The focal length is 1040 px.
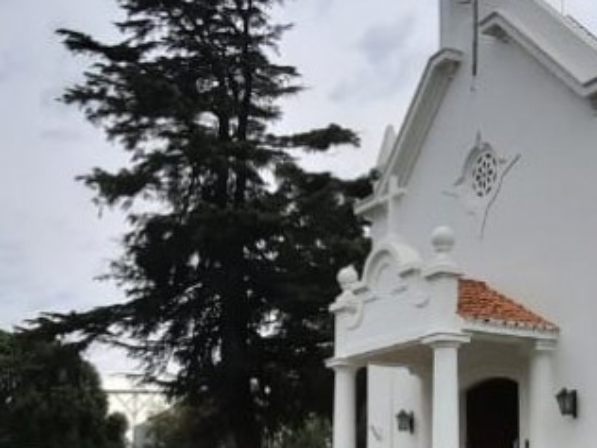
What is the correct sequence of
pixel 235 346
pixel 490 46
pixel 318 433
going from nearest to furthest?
pixel 490 46 < pixel 235 346 < pixel 318 433

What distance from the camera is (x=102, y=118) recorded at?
29.8 meters

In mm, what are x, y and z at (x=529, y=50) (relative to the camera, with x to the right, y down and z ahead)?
(3935, -2939, 17764)

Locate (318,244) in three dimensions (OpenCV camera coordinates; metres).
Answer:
(0.56, 0.58, 28.76)

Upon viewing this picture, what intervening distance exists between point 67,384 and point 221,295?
12743 mm

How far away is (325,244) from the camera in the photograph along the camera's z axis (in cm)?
2877

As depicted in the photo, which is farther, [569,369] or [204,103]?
[204,103]

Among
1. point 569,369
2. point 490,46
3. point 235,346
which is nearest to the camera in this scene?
point 569,369

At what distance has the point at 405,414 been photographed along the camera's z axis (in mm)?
19307

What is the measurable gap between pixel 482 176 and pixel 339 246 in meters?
10.2

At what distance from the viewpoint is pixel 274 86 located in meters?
31.5

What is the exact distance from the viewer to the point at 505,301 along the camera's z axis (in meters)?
16.9

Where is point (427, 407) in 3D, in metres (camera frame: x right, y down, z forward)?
(2.39, 3.39, 18.95)

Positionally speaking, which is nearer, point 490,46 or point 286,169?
point 490,46

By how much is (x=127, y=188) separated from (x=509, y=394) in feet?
47.4

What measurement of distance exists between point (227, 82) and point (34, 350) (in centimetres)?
946

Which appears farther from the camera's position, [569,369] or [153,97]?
[153,97]

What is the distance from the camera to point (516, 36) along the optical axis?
1815 centimetres

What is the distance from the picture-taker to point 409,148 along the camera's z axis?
21.3m

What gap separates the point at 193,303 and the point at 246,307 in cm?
148

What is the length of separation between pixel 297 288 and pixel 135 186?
536cm

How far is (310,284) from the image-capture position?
28152 mm

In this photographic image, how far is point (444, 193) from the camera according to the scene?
19987mm
